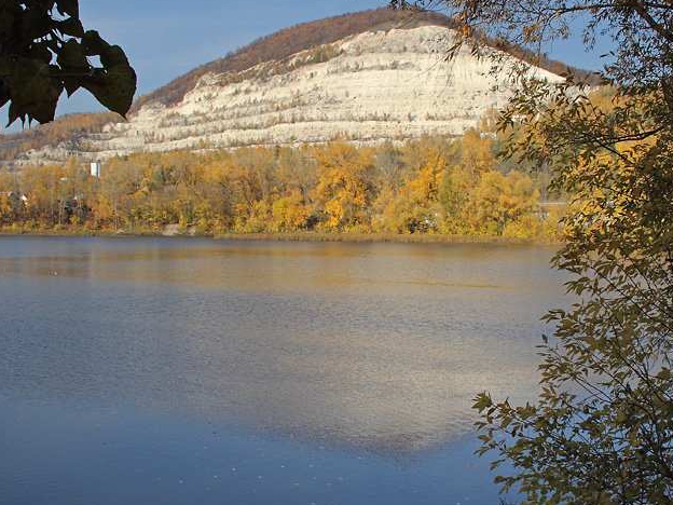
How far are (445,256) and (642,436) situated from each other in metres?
47.1

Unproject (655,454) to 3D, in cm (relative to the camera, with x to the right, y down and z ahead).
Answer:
(191, 121, 487)

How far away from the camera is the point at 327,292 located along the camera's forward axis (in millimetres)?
32985

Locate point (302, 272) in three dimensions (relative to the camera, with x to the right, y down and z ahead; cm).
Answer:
(-172, 104, 4234)

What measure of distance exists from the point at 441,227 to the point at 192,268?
3022 cm

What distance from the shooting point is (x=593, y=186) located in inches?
230

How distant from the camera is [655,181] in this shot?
5217 mm

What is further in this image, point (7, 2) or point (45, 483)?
point (45, 483)

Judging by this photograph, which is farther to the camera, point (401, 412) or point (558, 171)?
point (401, 412)

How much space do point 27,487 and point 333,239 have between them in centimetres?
6331

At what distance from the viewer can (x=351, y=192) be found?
79.7 meters

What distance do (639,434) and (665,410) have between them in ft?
0.92

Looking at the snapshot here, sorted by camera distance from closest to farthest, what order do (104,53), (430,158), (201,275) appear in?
1. (104,53)
2. (201,275)
3. (430,158)

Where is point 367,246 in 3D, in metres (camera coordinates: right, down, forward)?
(2.43, -0.44, 64.05)

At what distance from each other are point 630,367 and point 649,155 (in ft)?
4.49

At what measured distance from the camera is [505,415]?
501 centimetres

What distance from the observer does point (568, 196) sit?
20.4ft

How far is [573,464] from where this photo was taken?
16.5 feet

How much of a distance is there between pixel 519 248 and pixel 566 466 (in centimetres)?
5301

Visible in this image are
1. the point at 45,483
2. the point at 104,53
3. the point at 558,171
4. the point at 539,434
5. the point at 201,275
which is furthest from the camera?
the point at 201,275

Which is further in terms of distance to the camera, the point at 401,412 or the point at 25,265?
the point at 25,265

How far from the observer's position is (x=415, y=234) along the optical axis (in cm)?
7162

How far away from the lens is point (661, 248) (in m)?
4.95
